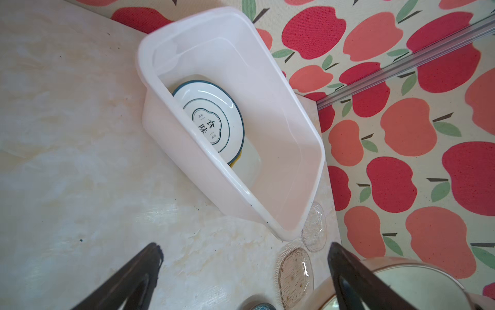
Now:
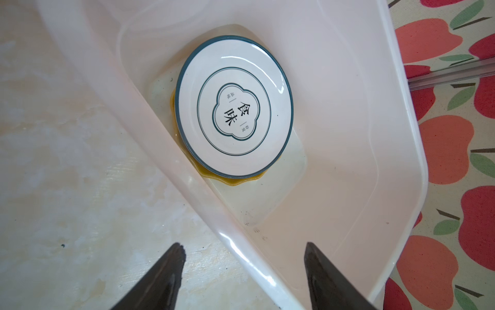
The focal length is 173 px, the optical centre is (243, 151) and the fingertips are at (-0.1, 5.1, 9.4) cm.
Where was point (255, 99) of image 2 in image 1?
[217, 117]
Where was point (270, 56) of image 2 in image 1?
[221, 89]
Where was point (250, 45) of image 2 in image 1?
[207, 84]
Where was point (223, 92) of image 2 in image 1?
[195, 114]
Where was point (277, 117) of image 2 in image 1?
[233, 128]
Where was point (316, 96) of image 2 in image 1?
[255, 110]
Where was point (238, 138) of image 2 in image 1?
[210, 143]
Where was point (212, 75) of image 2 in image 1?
[187, 104]
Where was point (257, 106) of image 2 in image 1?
[219, 121]
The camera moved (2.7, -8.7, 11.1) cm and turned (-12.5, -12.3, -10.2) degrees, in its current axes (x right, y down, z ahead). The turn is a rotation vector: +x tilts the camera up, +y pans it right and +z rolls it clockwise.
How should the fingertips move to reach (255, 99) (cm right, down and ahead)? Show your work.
Match in image 1: (217, 117)
Lens distortion: small
With the camera's turn undone = (217, 117) rotated by (12.5, 12.3, 10.2) degrees = (264, 75)
Shift in y = 75 - 99 = -24 px
Pixels from centre = 75 - 151 = -76 px
Depth = (focal length * move down - pixels from centre * move ahead) / shift = (173 * (-8.7) - (-76) * 11.1) / (-24) = (-1505.1 - (-843.6)) / (-24) = -661.5 / (-24) = 27.6 cm
Right of the camera ≈ 1.9 cm
Down from the camera ≈ -7.7 cm
From the fingertips = (right, down, depth) - fingertips = (1.9, -7.7, 27.6) - (-0.1, 5.1, 9.4) = (2.0, -12.8, 18.2) cm
Would the fingertips close on that exact spot? no
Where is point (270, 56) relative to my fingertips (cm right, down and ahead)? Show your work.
Match in image 1: (221, 89)
Lens distortion: small, but non-square pixels can throw off triangulation
Depth ≈ 26.0 cm
Right of the camera ≈ 4.0 cm
Down from the camera ≈ -13.4 cm
From the fingertips = (right, down, depth) - fingertips = (4.0, -13.4, 26.0) - (-0.1, 5.1, 9.4) = (4.1, -18.5, 16.6) cm
Would the fingertips close on that exact spot? no
